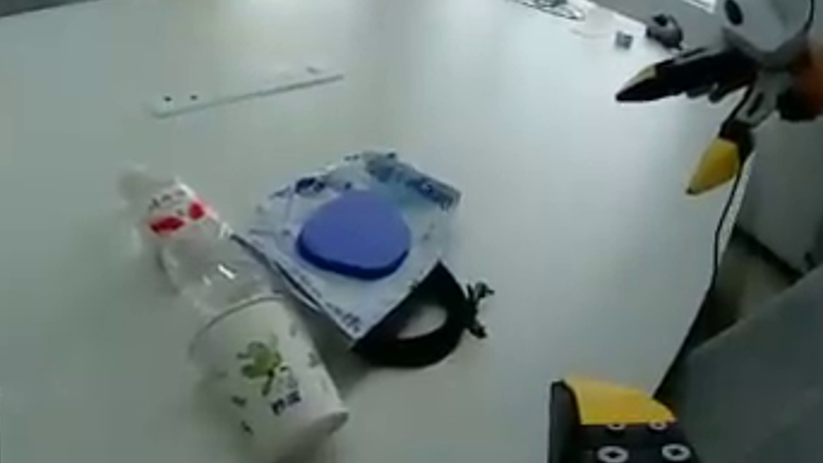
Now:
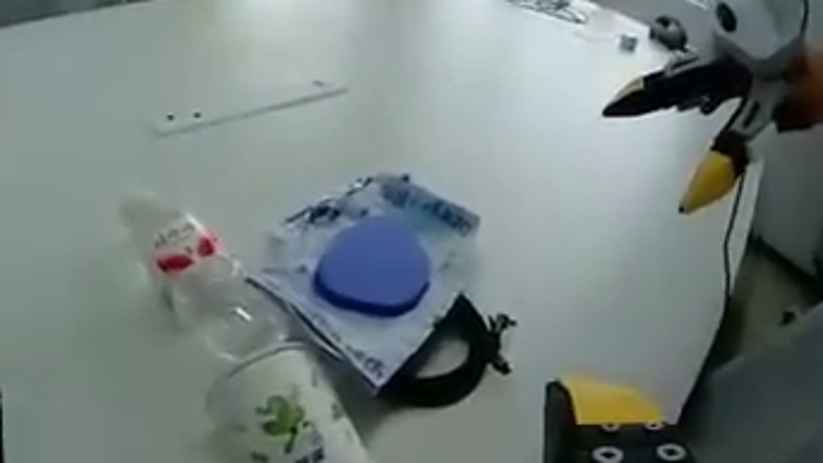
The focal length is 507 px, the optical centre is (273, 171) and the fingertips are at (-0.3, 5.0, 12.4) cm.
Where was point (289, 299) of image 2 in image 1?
[271, 256]
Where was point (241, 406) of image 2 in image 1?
[222, 354]
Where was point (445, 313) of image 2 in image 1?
[422, 278]
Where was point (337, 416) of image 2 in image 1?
[313, 364]
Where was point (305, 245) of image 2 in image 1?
[291, 212]
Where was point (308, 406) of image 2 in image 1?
[285, 353]
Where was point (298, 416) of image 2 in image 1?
[276, 361]
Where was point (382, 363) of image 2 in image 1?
[359, 319]
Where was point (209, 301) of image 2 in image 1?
[197, 261]
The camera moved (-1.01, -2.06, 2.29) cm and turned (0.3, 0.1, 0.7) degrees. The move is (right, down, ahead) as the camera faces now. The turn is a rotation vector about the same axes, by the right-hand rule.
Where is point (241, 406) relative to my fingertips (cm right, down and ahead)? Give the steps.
Same point in image 1: (222, 354)
Lens distortion: too large to triangulate
Estimated depth: about 24.4 cm
Right of the camera: about -1.7 cm
Down from the camera: about 12.3 cm
Offset = (right, down, depth) - fingertips = (-1.7, 12.3, 24.4) - (-0.3, 5.0, 12.4) = (-1.4, 7.3, 12.0) cm
Would closing now pinch that exact spot? no
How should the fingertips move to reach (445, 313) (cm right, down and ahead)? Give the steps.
Same point in image 1: (422, 278)
Lens distortion: too large to triangulate
Estimated depth: about 32.5 cm
Right of the camera: about 11.8 cm
Down from the camera: about 9.8 cm
Offset = (right, down, depth) - fingertips = (11.8, 9.8, 32.5) - (-0.3, 5.0, 12.4) = (12.1, 4.8, 20.1) cm
Would closing now pinch that exact spot? no
